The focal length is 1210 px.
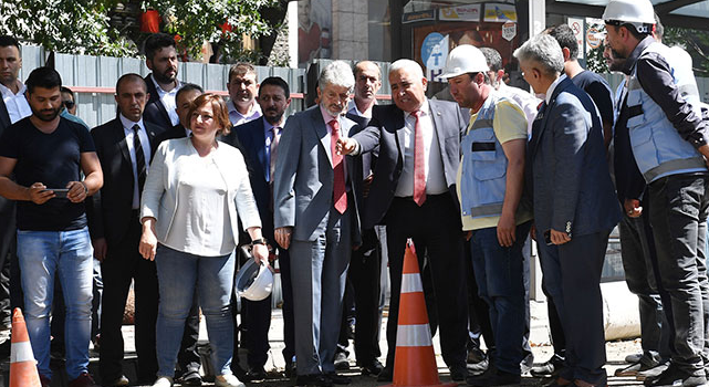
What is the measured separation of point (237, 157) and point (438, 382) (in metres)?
1.89

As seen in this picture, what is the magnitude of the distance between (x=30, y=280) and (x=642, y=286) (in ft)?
12.0

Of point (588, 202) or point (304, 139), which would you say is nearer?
point (588, 202)

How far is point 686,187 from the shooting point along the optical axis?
6232 mm

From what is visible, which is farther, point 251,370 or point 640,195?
point 251,370

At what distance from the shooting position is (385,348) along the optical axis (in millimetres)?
9458

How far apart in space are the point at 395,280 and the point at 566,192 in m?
1.57

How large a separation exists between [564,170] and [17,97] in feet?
12.5

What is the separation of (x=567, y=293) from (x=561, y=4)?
260 inches

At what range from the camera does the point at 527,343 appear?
7.62 m

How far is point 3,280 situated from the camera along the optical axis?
9350 mm

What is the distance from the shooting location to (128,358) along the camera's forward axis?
829 centimetres

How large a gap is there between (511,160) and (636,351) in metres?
2.85

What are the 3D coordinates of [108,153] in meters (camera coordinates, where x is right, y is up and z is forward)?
(-1.58, 0.26, 7.79)

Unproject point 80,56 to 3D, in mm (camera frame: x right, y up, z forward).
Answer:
(-2435, 1213, 10742)

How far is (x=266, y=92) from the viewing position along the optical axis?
26.5 feet

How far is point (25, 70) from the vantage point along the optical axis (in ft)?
34.4

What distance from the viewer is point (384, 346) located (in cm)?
961

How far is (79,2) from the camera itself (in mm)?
15013

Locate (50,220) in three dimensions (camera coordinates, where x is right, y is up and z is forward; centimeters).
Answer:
(-186, -17, 740)
